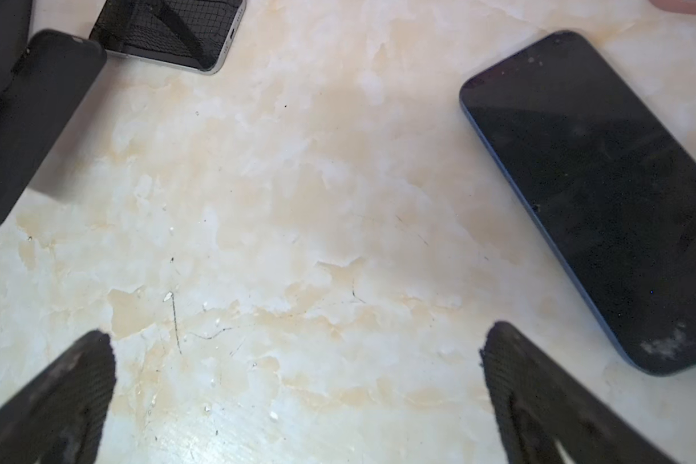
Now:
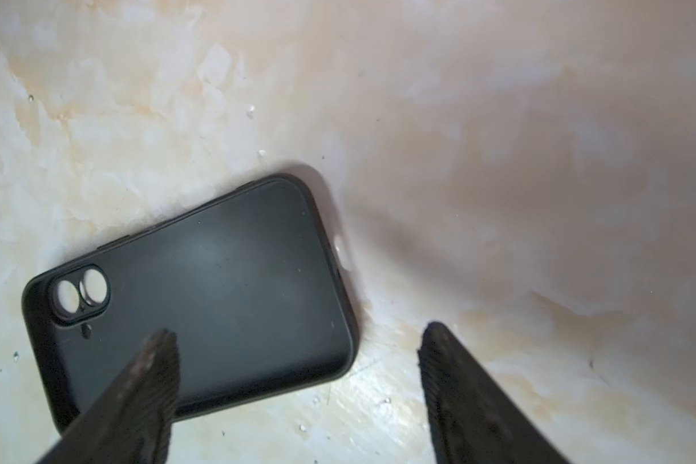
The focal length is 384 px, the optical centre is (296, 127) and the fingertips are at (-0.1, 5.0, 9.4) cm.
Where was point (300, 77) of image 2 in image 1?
[189, 180]
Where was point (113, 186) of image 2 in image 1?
[82, 280]
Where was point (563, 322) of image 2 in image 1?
[336, 274]
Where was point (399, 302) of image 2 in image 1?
[253, 294]
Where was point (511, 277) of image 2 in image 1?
[307, 257]
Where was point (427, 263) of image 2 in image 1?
[264, 265]
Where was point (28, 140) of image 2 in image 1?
[26, 268]
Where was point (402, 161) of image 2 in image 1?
[245, 210]
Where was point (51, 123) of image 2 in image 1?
[42, 251]
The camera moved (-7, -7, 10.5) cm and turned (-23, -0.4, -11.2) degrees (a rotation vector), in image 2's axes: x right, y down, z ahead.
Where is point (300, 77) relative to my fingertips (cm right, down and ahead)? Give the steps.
In image 1: (189, 180)
Lens distortion: small
Without the rotation = (189, 180) rotated by (23, 0.4, 11.2) degrees = (195, 1)
Shift in x = 195 - 300 = -105 px
Pixels from centre = 195 - 296 = -101 px
Depth = (focal length * move right - pixels from centre * move ahead) / shift = (384 * (-7) - (-101) * 10.5) / (-105) = (-2688 - (-1060.5)) / (-105) = -1627.5 / (-105) = 15.5 cm
Right of the camera = (x - centre x) * depth / focal length = (300 - 296) * 15.5 / 384 = 0.2 cm
Down from the camera = (y - centre y) * depth / focal length = (77 - 127) * 15.5 / 384 = -2.0 cm
From the fingertips = (right, down, depth) - fingertips = (0.2, -2.0, 15.5) - (-0.1, 5.0, 9.4) = (0.3, -7.0, 6.1) cm
Between the fingers? no
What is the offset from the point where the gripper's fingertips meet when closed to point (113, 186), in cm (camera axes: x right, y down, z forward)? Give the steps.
In image 1: (82, 280)
Lens distortion: small, but non-square pixels can throw off triangulation
Estimated depth ≈ 18.4 cm
Right of the camera ≈ -8.8 cm
Down from the camera ≈ 2.6 cm
From the fingertips = (right, down, depth) - fingertips = (-8.8, 2.6, 18.4) - (-0.1, 5.0, 9.4) = (-8.7, -2.4, 9.0) cm
Between the fingers? no
